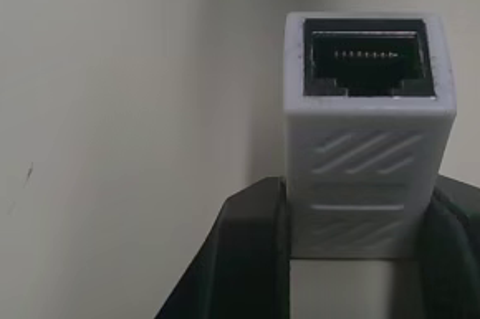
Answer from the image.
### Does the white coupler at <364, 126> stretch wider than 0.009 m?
yes

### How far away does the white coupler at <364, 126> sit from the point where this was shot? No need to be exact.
About 0.08 m from the camera.

